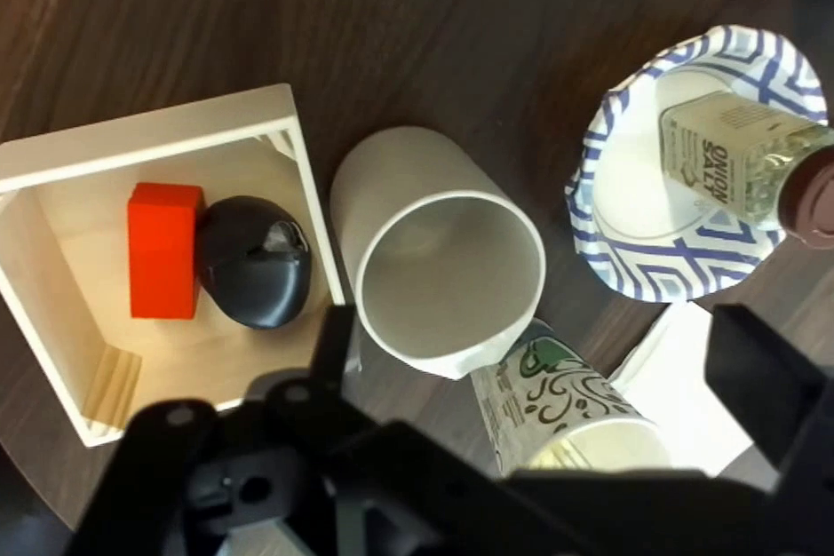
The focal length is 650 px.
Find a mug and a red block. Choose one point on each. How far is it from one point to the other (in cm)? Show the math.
Mug: pixel (417, 163), depth ≈ 27.4 cm
Red block: pixel (162, 252), depth ≈ 29.3 cm
Gap across the image ≈ 12.1 cm
Depth gap = 29.3 − 27.4 = 1.9 cm
Total distance = √(gap across the image² + depth gap²) = √(12.1² + 1.9²) = 12.2 cm
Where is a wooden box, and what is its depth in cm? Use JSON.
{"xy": [125, 146], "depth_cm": 25.4}
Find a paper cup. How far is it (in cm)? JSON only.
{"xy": [551, 386], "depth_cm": 32.9}
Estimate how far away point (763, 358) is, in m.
0.133
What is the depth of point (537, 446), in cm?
30.2
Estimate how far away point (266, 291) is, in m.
0.279
